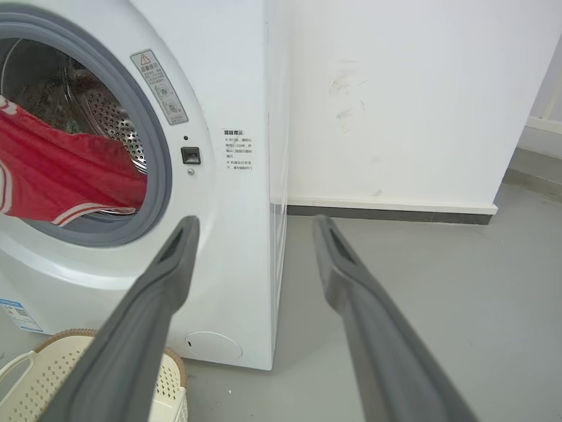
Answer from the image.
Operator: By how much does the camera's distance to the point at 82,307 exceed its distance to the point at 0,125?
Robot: approx. 23.6 centimeters
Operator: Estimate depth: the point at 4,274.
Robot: approx. 49.8 centimeters
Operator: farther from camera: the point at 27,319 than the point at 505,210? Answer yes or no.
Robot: no
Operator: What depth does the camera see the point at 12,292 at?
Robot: approx. 53.1 centimeters
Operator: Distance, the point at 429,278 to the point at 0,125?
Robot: approx. 95.1 centimeters
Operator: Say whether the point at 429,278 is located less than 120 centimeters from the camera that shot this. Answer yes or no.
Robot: yes
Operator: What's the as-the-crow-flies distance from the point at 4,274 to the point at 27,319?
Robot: approx. 15.4 centimeters
